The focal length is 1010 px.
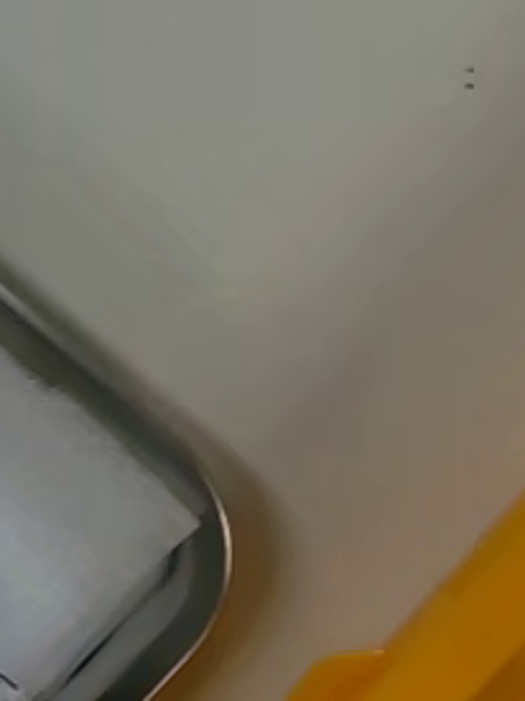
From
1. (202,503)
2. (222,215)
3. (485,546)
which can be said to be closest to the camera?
(485,546)

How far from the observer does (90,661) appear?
25.6 cm

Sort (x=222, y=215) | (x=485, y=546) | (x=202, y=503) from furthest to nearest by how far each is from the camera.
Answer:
(x=222, y=215) → (x=202, y=503) → (x=485, y=546)

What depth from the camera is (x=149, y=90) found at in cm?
24.8

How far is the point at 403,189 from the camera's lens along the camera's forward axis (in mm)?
246

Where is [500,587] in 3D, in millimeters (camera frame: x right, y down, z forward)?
(46, 46, 193)

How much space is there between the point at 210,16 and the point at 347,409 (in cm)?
10.0

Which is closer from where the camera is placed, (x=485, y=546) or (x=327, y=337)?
(x=485, y=546)

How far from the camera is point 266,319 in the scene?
255 mm

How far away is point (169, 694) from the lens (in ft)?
0.909

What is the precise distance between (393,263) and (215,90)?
2.35 inches

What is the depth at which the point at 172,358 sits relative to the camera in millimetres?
259

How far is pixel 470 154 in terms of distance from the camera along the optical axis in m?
0.243

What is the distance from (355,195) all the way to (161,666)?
0.406 feet

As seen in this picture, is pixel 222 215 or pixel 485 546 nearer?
pixel 485 546

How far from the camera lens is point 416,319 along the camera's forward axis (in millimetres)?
251

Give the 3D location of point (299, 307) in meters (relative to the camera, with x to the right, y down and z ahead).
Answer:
(0.009, -0.010, 0.254)

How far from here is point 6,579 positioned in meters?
0.268

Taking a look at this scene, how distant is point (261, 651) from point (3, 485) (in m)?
0.083

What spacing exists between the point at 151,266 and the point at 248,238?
2.5 centimetres

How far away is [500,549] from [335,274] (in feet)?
0.283

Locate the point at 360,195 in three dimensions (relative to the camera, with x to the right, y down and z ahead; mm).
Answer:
(24, -37, 247)
